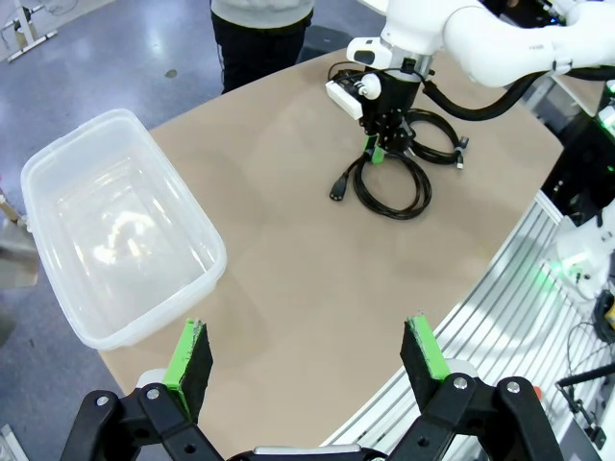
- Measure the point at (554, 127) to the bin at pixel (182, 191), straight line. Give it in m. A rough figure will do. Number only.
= 3.38
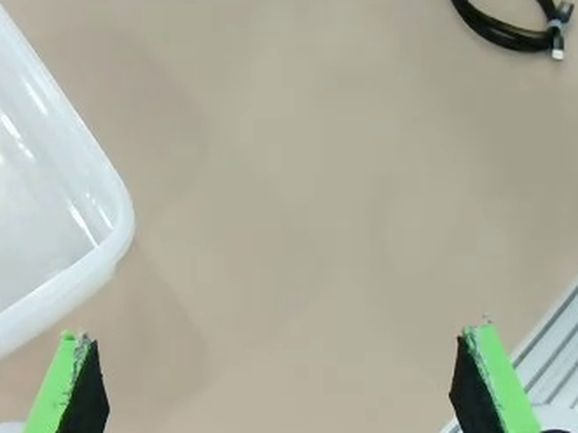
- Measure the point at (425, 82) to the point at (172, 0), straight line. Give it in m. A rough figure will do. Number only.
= 0.27
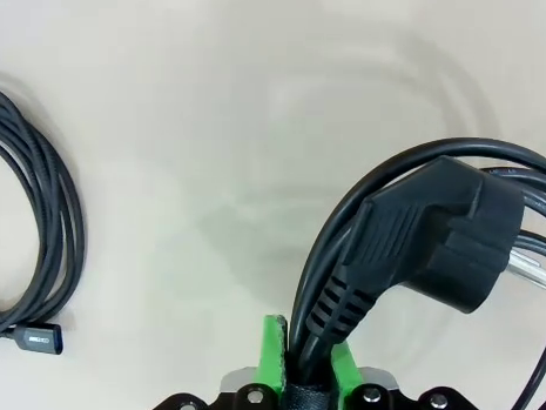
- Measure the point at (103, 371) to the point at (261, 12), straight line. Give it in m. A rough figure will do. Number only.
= 0.23
